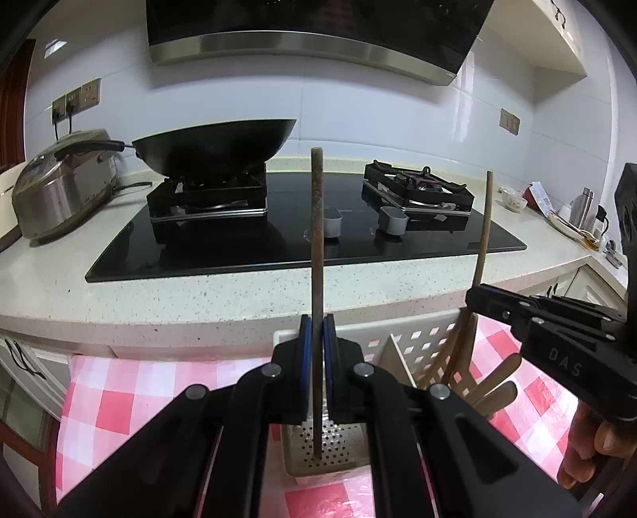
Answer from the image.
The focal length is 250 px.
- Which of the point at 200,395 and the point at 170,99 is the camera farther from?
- The point at 170,99.
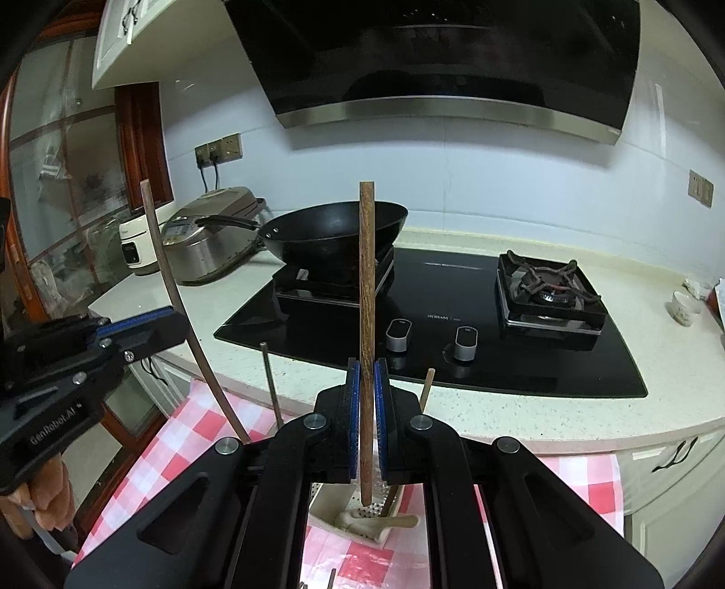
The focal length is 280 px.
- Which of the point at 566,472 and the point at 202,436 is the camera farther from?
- The point at 202,436.
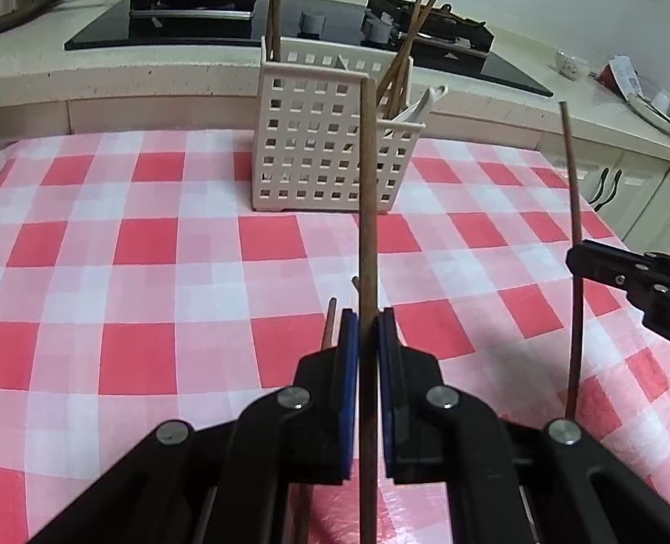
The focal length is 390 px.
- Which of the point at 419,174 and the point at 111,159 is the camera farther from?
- The point at 419,174.
